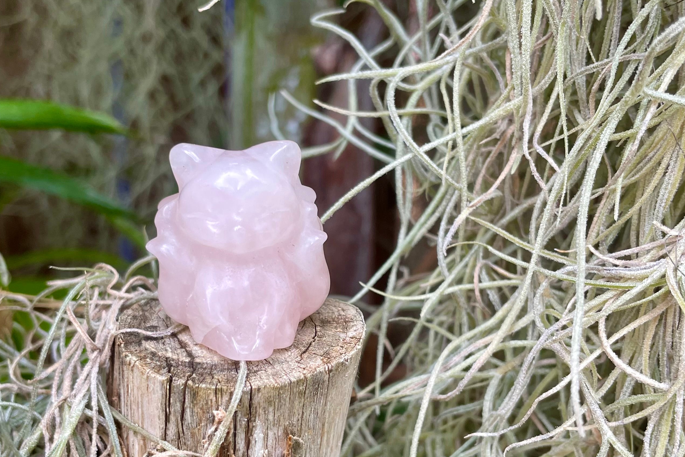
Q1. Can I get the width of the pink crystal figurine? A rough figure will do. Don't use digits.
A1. Three centimetres.

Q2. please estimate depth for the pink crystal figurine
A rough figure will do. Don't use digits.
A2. Twenty-one centimetres.

